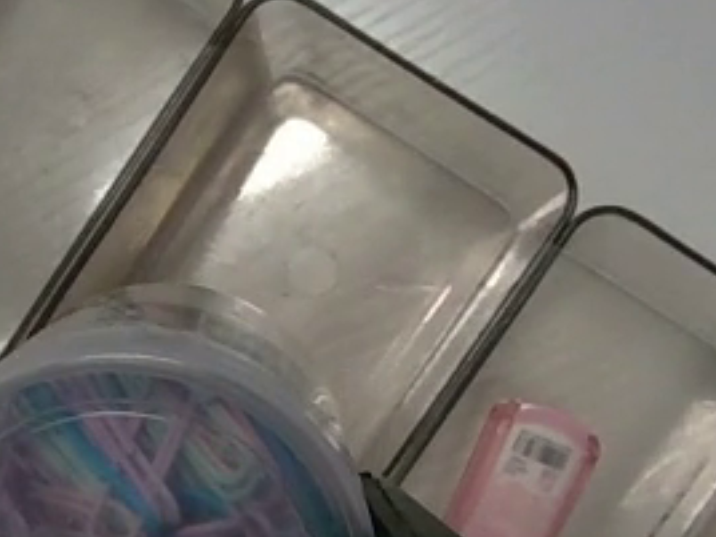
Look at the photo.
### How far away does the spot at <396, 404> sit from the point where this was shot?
Roughly 27.3cm

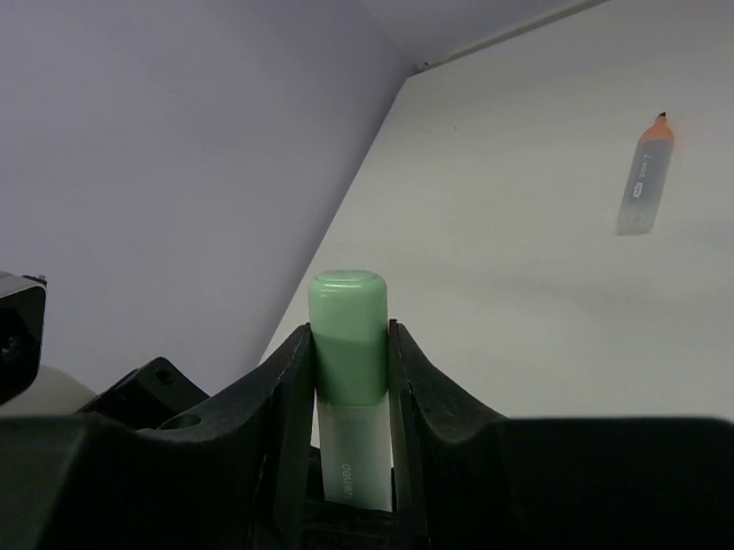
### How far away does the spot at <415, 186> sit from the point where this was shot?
Roughly 56.2cm

